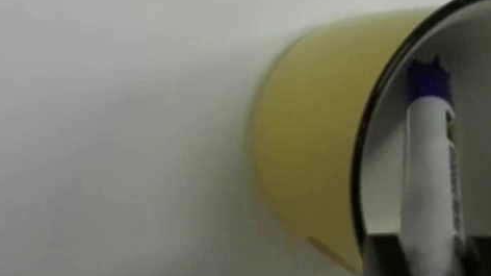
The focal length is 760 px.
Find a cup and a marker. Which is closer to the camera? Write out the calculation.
Cup: at (312, 122), depth ≈ 21.9 cm
Marker: at (430, 174), depth ≈ 19.4 cm
Depths: 19.4 < 21.9
Closer: marker
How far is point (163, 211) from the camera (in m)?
0.25
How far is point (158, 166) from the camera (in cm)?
25.1
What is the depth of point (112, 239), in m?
0.25
